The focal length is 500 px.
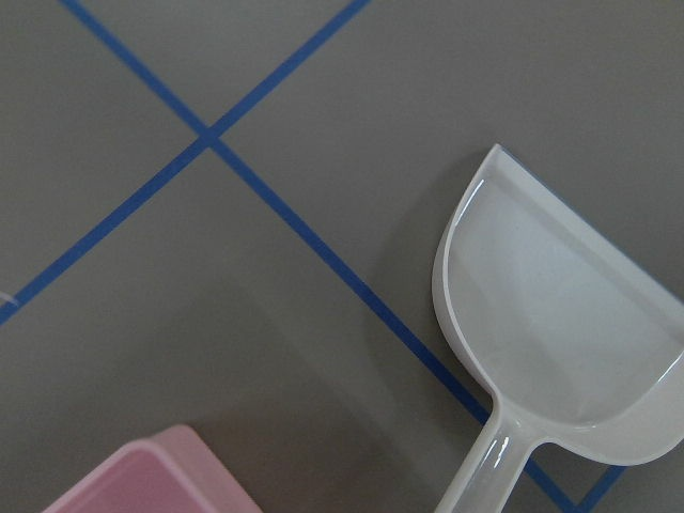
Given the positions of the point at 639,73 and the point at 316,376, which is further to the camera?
the point at 639,73

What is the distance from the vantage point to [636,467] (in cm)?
42.1

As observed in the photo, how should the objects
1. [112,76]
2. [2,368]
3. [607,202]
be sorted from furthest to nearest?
[607,202]
[112,76]
[2,368]

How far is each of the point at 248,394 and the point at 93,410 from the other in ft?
0.38

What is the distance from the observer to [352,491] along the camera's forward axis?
0.40 m

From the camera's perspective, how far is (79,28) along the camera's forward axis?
15.67 inches

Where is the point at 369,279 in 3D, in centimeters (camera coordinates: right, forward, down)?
(2.2, 41.3, 1.7)

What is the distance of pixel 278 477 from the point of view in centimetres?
38.8

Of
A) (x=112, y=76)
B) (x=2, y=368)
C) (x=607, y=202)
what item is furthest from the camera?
(x=607, y=202)

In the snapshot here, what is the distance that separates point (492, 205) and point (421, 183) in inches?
2.44

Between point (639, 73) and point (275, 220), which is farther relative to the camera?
point (639, 73)

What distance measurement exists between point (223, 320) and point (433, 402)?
7.19 inches

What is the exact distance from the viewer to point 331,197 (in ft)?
1.36

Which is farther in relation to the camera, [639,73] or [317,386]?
[639,73]

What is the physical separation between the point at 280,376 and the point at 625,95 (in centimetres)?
40.3

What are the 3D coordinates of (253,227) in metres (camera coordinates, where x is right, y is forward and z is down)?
(-0.072, 0.404, -0.026)

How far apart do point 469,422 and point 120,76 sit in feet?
1.31

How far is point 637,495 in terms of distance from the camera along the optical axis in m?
0.42

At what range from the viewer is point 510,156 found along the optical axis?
42.9 cm

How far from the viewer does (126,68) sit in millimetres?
401

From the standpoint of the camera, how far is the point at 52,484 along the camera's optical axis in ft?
1.21

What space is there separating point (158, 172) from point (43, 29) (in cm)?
14.6

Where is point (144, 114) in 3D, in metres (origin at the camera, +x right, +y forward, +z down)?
(-0.159, 0.400, -0.116)
